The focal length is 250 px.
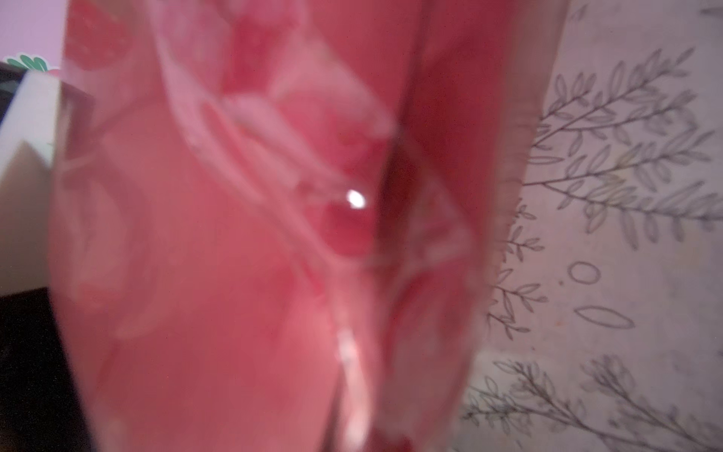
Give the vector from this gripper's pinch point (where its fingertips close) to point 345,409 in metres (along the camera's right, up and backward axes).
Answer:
(-0.002, 0.010, 0.037)

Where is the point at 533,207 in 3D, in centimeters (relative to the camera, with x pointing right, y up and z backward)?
(5.4, 0.4, -7.7)

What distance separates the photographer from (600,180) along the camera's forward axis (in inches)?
2.74

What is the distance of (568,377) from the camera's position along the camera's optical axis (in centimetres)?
7.2

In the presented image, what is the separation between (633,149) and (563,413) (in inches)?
2.77

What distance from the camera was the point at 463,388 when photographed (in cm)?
8.4

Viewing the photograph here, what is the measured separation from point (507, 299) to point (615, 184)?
41 millimetres

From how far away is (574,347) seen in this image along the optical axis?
71mm

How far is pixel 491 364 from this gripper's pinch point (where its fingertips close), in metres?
0.047

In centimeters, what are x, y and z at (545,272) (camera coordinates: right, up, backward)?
(5.6, -1.5, -7.5)

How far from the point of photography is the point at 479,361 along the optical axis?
0.084 m

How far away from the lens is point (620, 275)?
67 mm

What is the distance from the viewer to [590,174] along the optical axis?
0.071 meters

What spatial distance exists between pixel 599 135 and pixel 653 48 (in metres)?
0.022

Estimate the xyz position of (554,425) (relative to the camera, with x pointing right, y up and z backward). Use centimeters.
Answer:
(5.7, -5.5, -7.3)

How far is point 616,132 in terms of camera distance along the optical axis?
0.068 m

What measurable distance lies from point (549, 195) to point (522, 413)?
2.46 inches

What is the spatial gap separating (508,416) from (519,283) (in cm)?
3.9

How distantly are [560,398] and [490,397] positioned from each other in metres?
0.019

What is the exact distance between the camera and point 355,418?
0.056m
